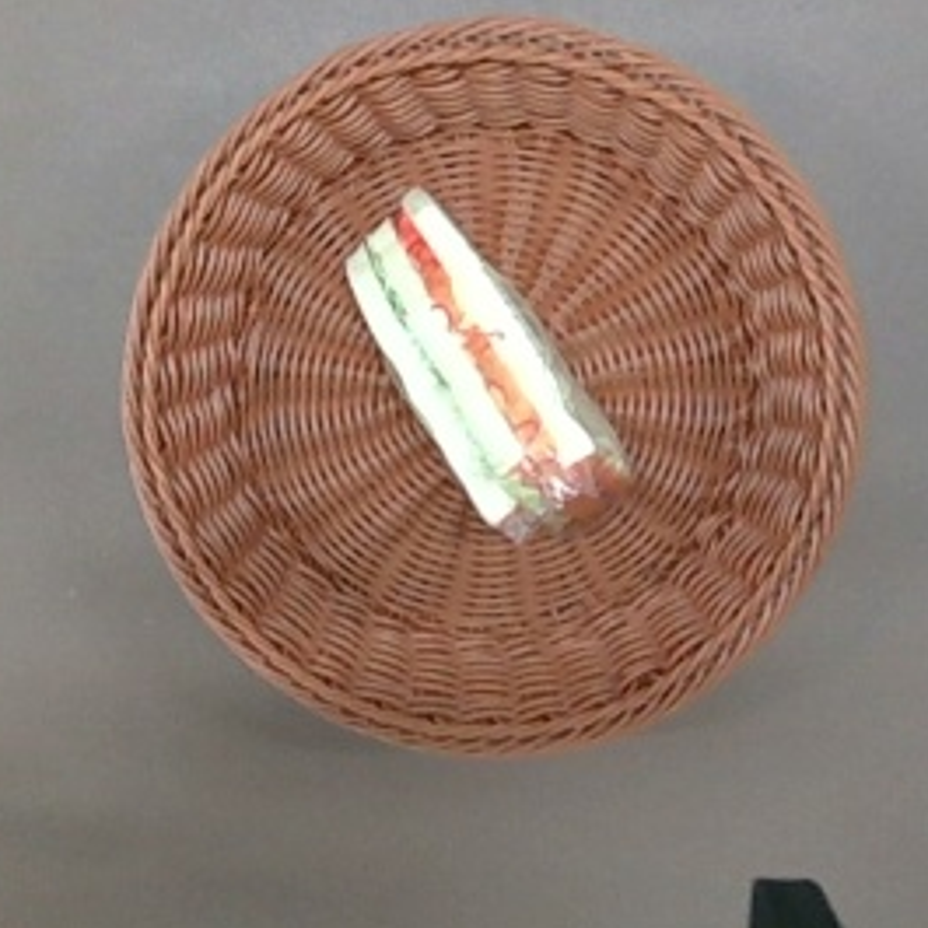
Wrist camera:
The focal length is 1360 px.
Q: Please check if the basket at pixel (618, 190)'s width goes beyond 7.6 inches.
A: yes
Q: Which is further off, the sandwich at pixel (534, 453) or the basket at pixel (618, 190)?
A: the basket
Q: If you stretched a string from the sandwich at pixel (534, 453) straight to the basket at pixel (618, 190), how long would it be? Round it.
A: 6 inches
